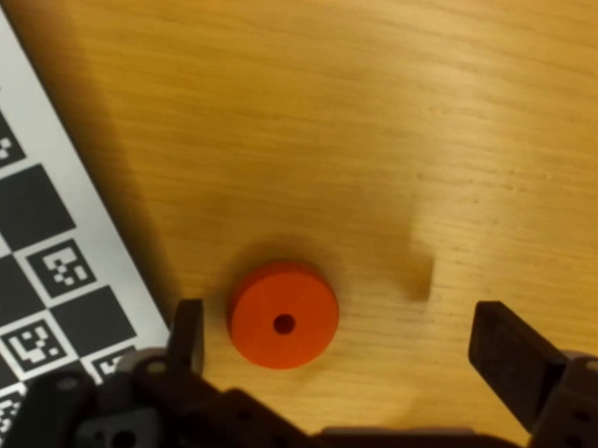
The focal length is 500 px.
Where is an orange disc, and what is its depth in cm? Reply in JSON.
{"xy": [283, 311], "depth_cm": 16.2}
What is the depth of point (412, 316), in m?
0.180
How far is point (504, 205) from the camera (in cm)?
16.9
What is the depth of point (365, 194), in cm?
16.2
